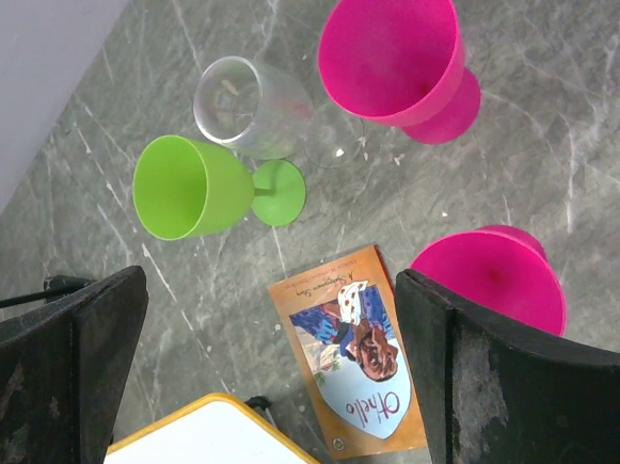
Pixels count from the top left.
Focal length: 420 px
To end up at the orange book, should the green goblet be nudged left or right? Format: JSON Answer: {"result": "right"}
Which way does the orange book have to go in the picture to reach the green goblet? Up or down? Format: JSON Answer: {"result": "up"}
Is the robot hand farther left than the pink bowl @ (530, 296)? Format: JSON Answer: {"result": true}
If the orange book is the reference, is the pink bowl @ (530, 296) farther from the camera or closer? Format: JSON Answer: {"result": "closer"}
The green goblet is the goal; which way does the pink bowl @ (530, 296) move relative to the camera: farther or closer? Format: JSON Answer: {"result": "farther"}
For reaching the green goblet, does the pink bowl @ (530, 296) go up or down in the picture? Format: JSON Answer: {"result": "up"}
